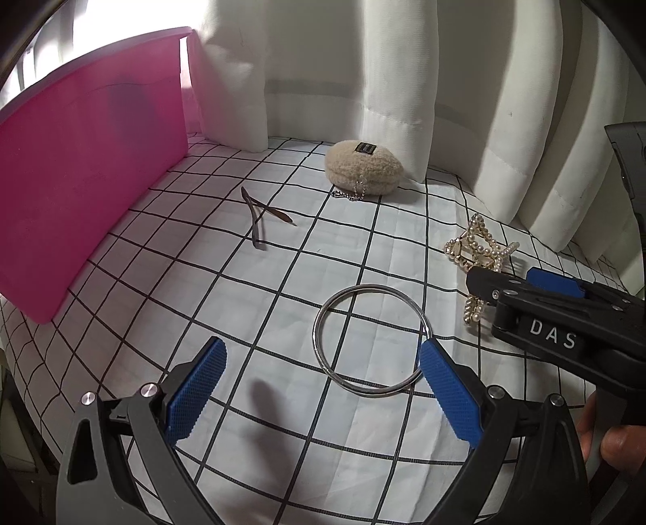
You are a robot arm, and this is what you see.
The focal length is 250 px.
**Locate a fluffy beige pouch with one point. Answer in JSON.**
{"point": [363, 168]}

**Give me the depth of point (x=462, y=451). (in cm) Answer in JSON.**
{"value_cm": 9.5}

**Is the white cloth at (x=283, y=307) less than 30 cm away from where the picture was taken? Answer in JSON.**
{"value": true}

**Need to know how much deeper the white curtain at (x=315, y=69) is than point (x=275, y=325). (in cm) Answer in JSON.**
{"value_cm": 8.6}

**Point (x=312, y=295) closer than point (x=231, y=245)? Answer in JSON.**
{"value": true}

